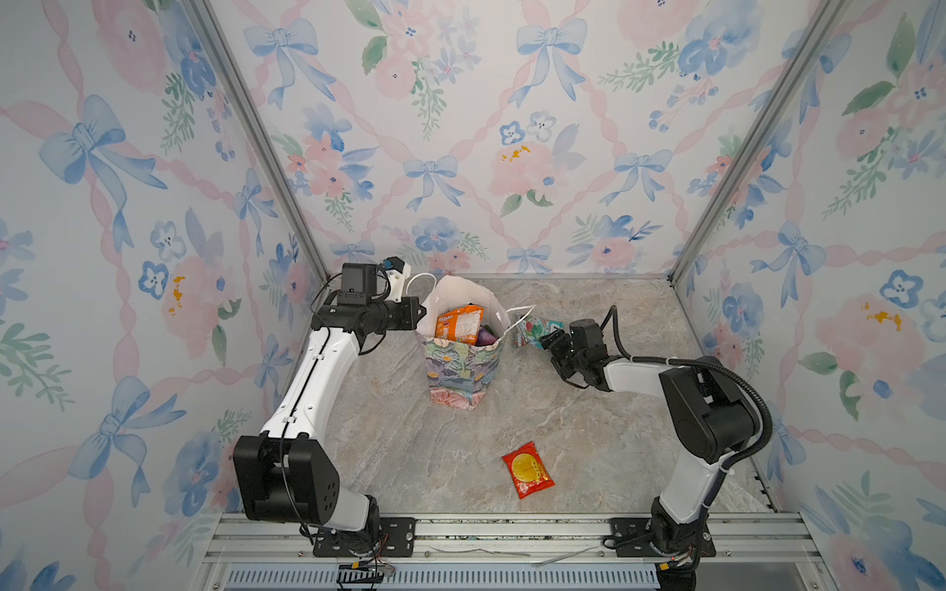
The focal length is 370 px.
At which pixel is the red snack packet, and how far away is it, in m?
(529, 474), 0.825 m
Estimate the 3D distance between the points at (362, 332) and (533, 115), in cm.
66.8
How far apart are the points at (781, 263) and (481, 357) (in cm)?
71.9
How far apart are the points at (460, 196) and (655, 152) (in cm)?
52.3
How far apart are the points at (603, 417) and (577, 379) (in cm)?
11.8
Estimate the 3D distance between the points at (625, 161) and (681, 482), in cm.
76.8
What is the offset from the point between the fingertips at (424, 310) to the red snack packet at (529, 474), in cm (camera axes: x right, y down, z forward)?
23.4, 36.8, 0.0
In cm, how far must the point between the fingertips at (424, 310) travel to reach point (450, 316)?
9.3
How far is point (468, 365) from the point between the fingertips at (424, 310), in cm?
15.8
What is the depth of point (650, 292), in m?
1.195
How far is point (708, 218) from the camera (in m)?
1.058
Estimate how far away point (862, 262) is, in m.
0.661
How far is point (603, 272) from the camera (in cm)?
126.9
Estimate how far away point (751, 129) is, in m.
0.892
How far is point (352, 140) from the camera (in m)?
0.920
